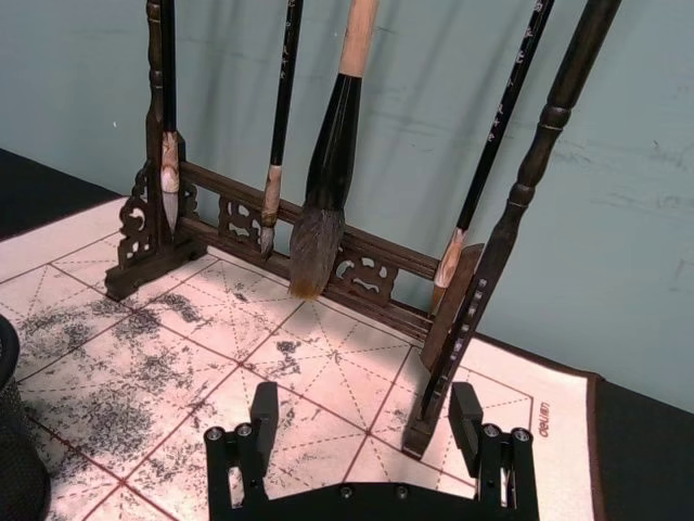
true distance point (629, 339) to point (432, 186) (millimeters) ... 206
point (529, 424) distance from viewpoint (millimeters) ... 300
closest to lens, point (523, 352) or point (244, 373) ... point (244, 373)
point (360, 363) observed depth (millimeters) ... 322
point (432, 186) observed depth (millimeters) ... 356
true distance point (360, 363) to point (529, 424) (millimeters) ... 127
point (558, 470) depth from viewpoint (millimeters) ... 272
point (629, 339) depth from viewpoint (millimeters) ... 350
